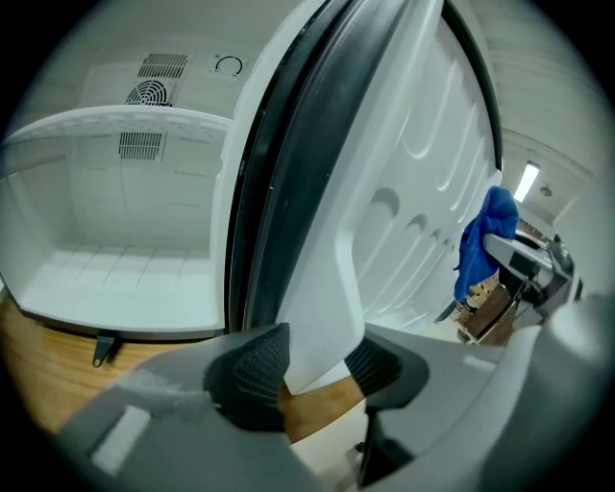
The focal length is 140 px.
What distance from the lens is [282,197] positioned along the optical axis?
7.9 cm

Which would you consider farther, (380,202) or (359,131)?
(380,202)

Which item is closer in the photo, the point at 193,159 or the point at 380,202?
the point at 380,202

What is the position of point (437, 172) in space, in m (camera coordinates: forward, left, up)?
(0.109, -0.126, 0.079)

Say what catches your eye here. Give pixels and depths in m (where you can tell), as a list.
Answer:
- fridge door (384, 191): 0.102 m
- strip lamp (528, 179)

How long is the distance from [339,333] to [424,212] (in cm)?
14.1

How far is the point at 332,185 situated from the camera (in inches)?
3.19

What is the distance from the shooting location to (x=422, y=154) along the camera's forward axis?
0.096m

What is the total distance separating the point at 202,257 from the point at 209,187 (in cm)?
13.1

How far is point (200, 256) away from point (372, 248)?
0.278 m

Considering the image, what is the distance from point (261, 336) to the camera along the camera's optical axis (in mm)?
78

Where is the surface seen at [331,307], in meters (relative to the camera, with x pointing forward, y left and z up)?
(0.082, -0.011, -0.034)

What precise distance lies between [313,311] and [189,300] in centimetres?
18.1

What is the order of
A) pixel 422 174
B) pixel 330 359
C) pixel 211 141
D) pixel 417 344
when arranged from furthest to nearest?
1. pixel 211 141
2. pixel 422 174
3. pixel 330 359
4. pixel 417 344

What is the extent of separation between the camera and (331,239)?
8.3 centimetres

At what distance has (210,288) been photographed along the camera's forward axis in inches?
7.32

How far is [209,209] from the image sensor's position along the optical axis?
0.808ft

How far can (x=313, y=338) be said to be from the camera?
3.58 inches
